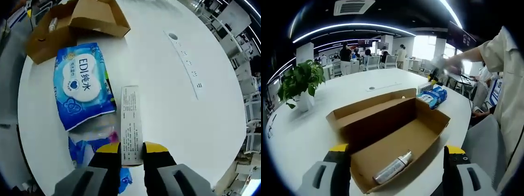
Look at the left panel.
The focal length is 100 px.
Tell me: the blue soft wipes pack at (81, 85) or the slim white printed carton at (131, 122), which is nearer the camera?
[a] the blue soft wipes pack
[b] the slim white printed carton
b
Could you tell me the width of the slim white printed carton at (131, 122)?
1.1 inches
